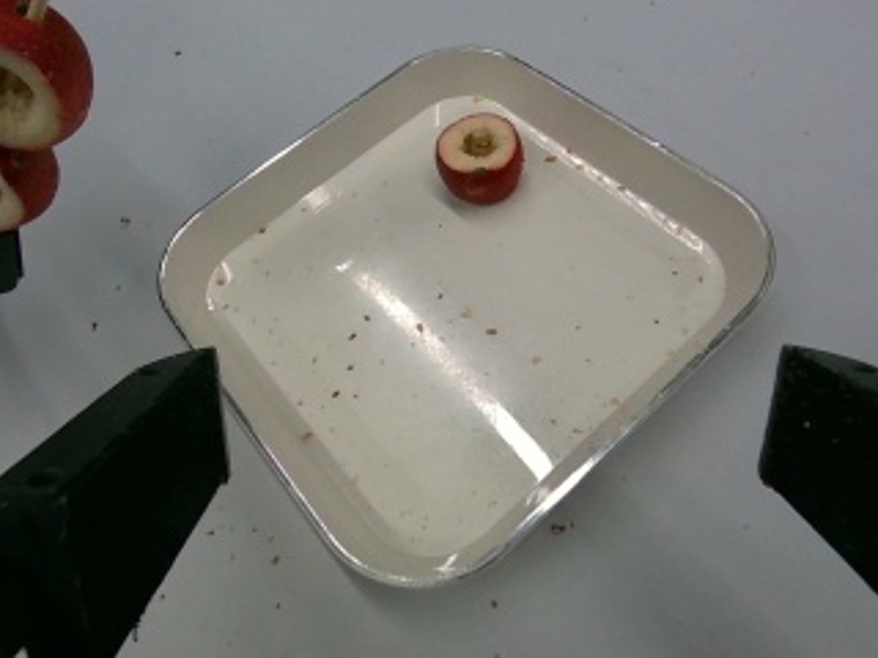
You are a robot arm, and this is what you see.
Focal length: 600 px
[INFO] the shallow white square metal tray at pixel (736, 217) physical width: 15.2 centimeters
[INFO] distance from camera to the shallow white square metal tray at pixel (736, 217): 17.5 centimeters
